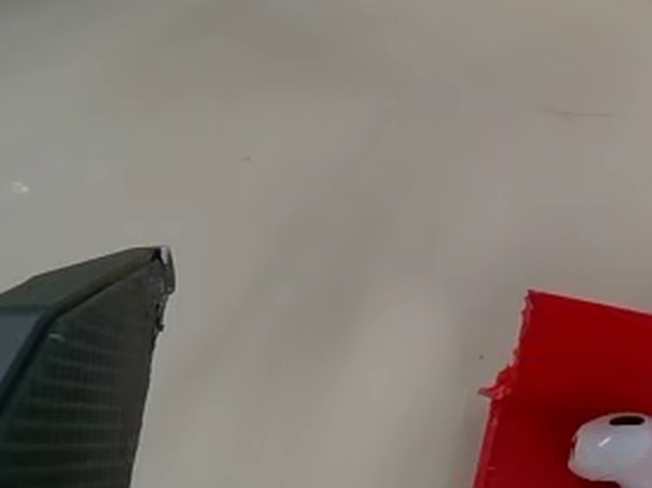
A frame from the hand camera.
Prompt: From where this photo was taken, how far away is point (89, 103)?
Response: The camera is separated from point (89, 103) by 28.2 cm.

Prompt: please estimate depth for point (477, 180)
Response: Point (477, 180) sits 25.2 cm from the camera.

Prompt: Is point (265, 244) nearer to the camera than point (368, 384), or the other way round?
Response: From the camera's viewpoint, the closer of point (368, 384) and point (265, 244) is point (368, 384).

